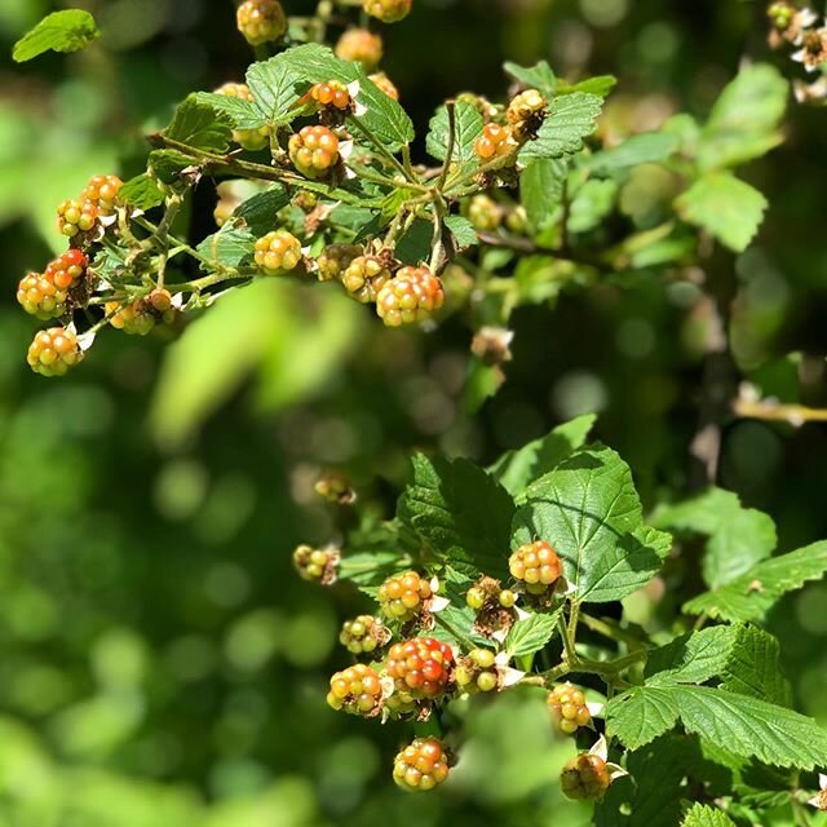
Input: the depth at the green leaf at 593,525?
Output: about 0.395 m
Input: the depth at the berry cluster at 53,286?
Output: about 0.379 m
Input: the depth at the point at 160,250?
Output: about 0.399 m
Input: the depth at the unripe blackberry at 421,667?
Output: about 0.359 m
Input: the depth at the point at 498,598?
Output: about 0.382 m
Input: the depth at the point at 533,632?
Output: about 0.376 m
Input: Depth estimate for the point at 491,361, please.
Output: about 0.506 m
